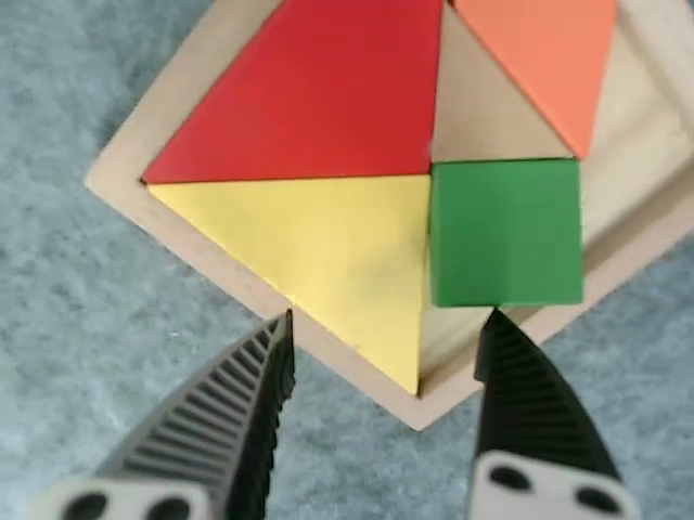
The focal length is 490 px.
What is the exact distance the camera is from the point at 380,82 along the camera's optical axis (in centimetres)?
10.3

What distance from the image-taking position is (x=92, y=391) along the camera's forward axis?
0.522 feet

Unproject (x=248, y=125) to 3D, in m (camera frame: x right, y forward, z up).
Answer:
(-0.019, 0.110, 0.029)

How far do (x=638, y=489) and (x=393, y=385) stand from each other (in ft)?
0.37

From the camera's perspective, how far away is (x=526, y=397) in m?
0.09

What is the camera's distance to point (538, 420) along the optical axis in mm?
87

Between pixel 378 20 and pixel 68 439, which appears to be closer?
pixel 378 20

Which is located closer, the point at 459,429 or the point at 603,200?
the point at 603,200

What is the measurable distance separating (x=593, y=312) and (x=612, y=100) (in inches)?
2.30

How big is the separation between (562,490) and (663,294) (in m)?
0.08

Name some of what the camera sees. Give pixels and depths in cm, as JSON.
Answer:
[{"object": "red triangle", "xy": [313, 96], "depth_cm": 10.6}, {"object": "wooden tray", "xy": [119, 180], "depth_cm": 11.7}]

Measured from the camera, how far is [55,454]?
0.573 feet

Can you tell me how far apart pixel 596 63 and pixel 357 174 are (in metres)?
0.05

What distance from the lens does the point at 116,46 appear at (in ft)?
0.37

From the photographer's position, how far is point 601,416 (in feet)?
0.51

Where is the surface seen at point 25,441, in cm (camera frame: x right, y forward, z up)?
(-10.8, 17.2, -6.5)

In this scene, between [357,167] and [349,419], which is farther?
[349,419]

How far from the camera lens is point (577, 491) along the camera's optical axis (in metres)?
0.07
